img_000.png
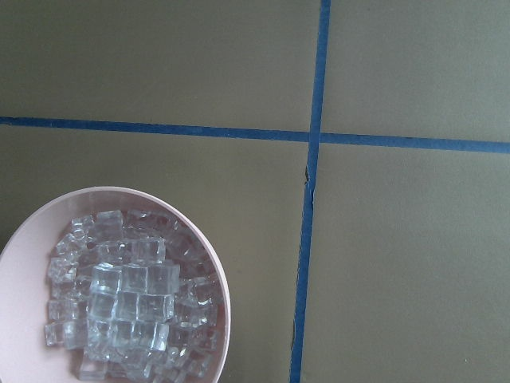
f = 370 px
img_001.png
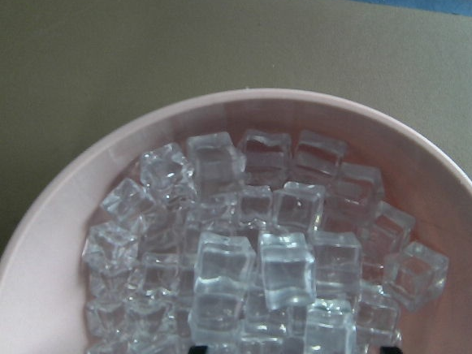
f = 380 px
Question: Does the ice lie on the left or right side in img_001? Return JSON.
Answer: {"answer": "right"}

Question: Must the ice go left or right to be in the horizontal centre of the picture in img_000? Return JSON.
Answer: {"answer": "right"}

